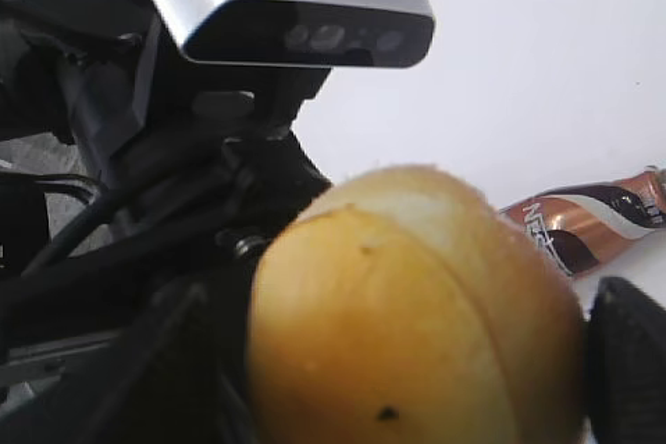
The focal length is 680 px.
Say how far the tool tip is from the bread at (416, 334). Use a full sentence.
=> Distance from the claw tips to the bread at (416, 334) is estimated at 2.7 centimetres.
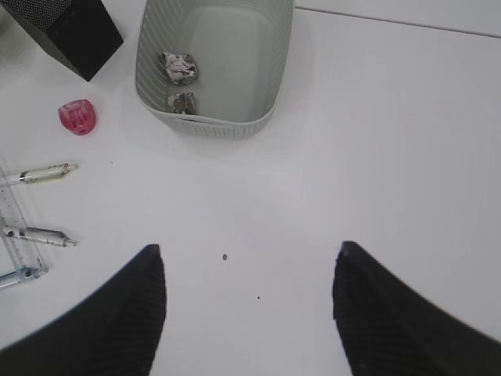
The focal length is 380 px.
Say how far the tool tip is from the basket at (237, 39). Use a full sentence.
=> Distance from the claw tips to the basket at (237, 39) is estimated at 43.0 centimetres.
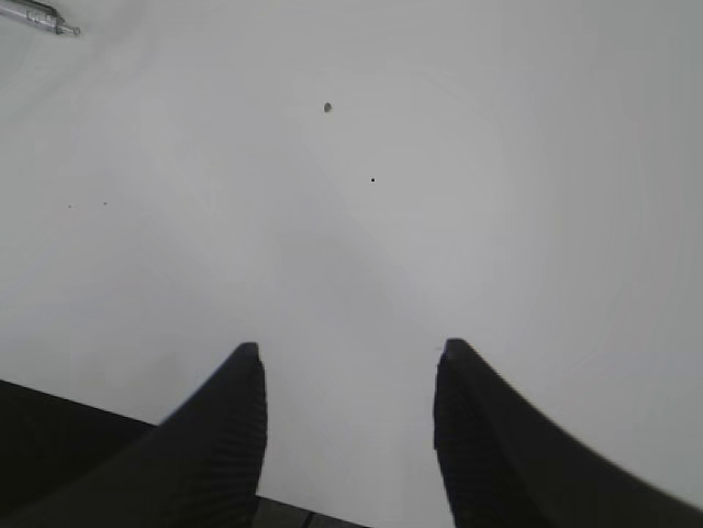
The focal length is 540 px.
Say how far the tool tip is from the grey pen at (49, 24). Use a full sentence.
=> Distance from the claw tips to the grey pen at (49, 24) is estimated at 34.1 centimetres.
